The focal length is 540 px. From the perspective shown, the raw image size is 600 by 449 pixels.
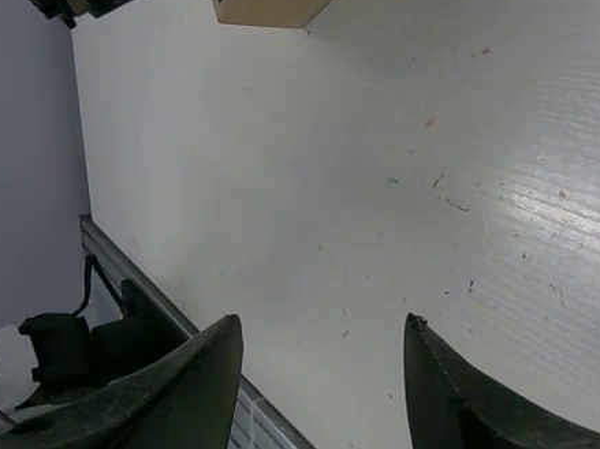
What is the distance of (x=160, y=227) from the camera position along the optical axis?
57.3 centimetres

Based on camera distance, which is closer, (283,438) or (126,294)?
(283,438)

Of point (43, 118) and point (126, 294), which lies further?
point (43, 118)

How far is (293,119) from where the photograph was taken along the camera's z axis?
344 mm

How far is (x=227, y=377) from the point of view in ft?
0.422

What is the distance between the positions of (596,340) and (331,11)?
0.213 metres

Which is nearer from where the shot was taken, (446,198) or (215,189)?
(446,198)

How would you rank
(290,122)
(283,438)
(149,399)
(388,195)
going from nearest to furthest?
1. (149,399)
2. (388,195)
3. (290,122)
4. (283,438)

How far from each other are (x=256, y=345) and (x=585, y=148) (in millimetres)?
310

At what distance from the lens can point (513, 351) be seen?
9.10 inches

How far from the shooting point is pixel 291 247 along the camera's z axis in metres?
0.369

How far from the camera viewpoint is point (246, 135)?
0.394 m

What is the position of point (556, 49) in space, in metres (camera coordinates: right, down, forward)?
(0.095, -0.065, 0.197)

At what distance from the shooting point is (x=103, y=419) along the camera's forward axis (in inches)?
3.03

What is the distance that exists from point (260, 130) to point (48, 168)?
513 mm

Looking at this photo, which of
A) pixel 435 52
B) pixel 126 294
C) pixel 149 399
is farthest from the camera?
pixel 126 294

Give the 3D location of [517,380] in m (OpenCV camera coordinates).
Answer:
(0.098, 0.070, 0.232)

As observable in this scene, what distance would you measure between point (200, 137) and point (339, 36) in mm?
194

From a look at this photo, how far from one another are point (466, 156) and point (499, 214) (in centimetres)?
3.0

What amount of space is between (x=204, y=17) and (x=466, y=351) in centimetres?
31.1

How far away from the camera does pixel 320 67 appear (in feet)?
1.029

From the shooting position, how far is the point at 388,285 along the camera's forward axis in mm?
294

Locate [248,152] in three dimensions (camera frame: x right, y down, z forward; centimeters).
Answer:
(-3.7, -5.2, 39.6)
